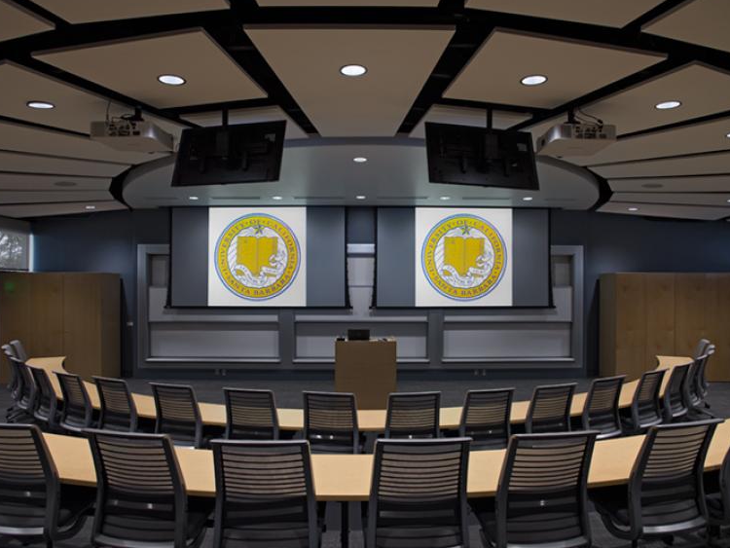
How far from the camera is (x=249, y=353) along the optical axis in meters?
10.5

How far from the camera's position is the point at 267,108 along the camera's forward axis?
14.8 ft

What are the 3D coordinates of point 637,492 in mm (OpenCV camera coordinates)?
(1362, 1092, 2751)

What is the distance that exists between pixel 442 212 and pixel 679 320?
4942 millimetres

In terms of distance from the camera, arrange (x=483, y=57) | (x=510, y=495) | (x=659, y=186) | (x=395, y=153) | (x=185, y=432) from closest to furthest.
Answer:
(x=510, y=495)
(x=483, y=57)
(x=185, y=432)
(x=395, y=153)
(x=659, y=186)

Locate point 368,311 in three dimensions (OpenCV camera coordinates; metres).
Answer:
(0.07, 0.72, 10.44)

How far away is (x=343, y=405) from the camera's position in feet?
13.4

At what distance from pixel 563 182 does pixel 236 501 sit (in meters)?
6.33

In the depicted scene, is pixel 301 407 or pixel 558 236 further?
pixel 558 236

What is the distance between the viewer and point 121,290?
1064 centimetres

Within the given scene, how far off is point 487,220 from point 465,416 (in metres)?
6.55

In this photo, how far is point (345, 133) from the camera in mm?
5297

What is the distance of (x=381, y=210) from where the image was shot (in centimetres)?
1023

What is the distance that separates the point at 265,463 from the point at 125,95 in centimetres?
304

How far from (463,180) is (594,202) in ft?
19.9

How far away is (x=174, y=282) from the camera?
10.2m

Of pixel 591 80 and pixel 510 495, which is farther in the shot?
pixel 591 80

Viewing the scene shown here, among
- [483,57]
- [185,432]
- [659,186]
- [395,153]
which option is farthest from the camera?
[659,186]

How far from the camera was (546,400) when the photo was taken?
4.41 metres

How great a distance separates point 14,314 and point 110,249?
6.65 ft

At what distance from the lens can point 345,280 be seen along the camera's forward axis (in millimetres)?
10184

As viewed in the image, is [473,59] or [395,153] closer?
[473,59]

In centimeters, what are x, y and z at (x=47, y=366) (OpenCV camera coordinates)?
(-396, 115, 680)
